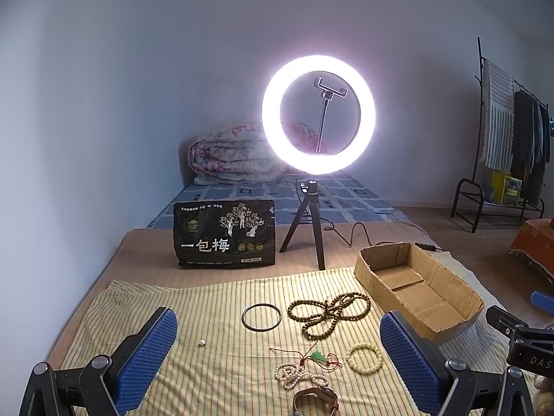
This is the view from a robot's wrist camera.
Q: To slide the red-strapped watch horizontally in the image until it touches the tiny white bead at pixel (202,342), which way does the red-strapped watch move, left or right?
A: Left.
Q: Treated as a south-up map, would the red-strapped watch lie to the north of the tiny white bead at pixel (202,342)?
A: Yes.
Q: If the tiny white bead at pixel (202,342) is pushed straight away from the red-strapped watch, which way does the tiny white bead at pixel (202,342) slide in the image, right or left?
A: Left.
